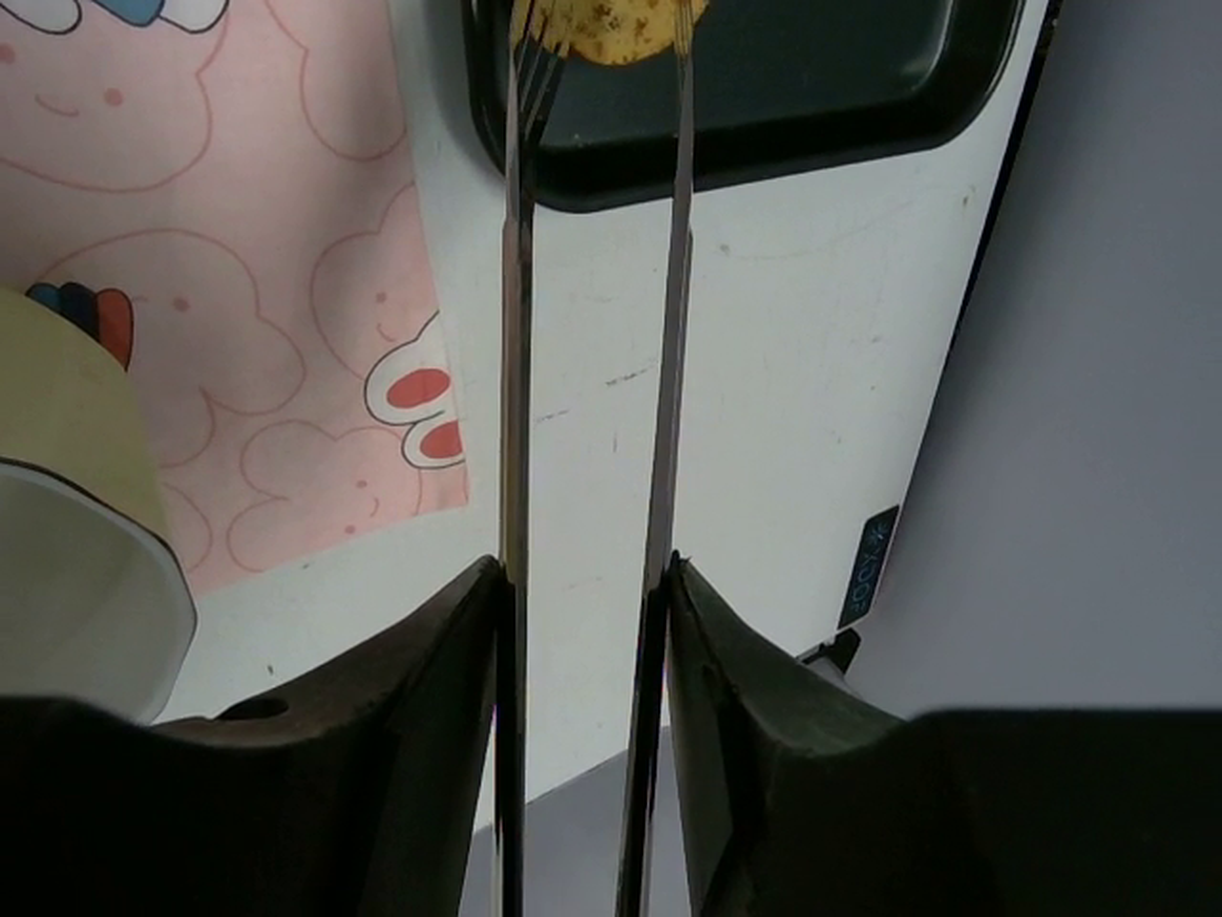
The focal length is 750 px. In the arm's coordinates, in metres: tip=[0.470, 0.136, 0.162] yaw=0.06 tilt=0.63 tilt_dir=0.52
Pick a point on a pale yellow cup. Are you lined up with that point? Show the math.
Pale yellow cup: at (65, 554)
Spot straight below the gripper: (358, 307)
Error right in the image ≈ -0.083 m
Error up in the image ≈ 0.013 m, after correcting for the viewing angle (in raw pixels, the point is below the landing spot)
Image right, in the arm's axes = (cos(yaw), sin(yaw)) = (cos(0.06), sin(0.06)) = (0.998, 0.060)
Image up, in the arm's axes = (-sin(yaw), cos(yaw)) = (-0.060, 0.998)
Move = error right × image right + error up × image up = -0.083 × (0.998, 0.060) + 0.013 × (-0.060, 0.998) = (-0.084, 0.008) m
Target = tip + move = (0.470, 0.136) + (-0.084, 0.008) = (0.386, 0.144) m
Length of the move = √((-0.084)² + 0.008²) = 0.084 m
Lined up (within 0.02 m)? 0.084 ≥ 0.02, so no
